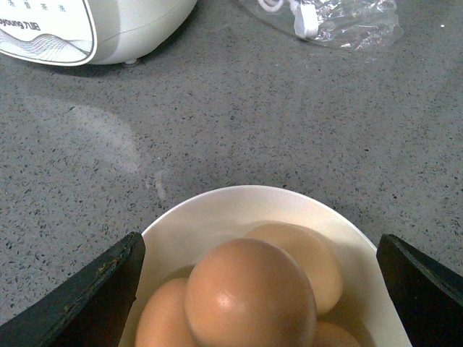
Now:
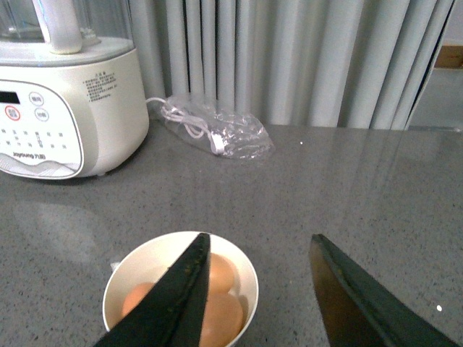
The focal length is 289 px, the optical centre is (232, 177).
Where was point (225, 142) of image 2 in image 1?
[320, 18]
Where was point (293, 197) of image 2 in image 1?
[435, 122]
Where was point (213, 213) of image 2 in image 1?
[298, 139]
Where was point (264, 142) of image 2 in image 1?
[386, 19]
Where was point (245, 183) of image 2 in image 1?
[351, 91]
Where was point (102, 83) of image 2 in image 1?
out of view
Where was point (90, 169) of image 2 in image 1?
[111, 52]
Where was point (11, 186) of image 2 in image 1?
[13, 73]
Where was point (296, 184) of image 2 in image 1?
[439, 99]
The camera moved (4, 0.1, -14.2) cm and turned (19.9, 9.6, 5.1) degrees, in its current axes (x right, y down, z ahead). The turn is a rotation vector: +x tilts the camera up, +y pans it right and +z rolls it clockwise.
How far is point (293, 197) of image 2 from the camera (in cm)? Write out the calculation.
Match in image 1: (435, 122)
Lens distortion: small
With the camera's turn undone = (435, 122) rotated by (-19.9, -9.6, -5.1) degrees = (367, 210)
Disparity in x = 367 - 293 = 74 px
Pixels from centre = 367 - 232 = 135 px
Depth = (focal length * move right - pixels from centre * move ahead) / disparity = (289 * 4 - 135 * (-14.2)) / 74 = (1156 - (-1917)) / 74 = 3073 / 74 = 41.5 cm
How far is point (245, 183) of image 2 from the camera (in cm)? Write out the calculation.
Match in image 1: (351, 91)
Lens distortion: small
With the camera's turn undone = (351, 91) rotated by (-19.9, -9.6, -5.1) degrees = (290, 188)
Disparity in x = 290 - 245 = 45 px
Pixels from centre = 290 - 232 = 58 px
Depth = (focal length * move right - pixels from centre * move ahead) / disparity = (289 * 4 - 58 * (-14.2)) / 45 = (1156 - (-823.6)) / 45 = 1979.6 / 45 = 44.0 cm
